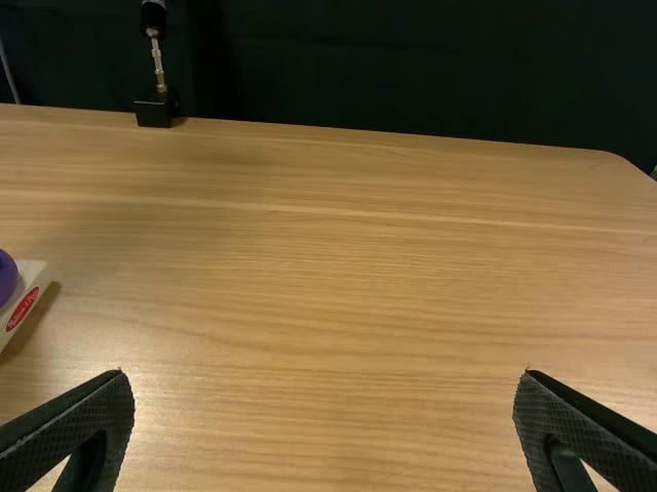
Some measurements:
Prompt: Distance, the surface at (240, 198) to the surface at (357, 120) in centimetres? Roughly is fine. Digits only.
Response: 38

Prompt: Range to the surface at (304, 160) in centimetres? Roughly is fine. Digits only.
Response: 51

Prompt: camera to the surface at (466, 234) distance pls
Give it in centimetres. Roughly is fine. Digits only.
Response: 41

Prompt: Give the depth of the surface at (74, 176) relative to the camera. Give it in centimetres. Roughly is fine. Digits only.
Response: 43

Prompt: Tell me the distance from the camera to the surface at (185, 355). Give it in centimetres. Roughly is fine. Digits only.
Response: 27

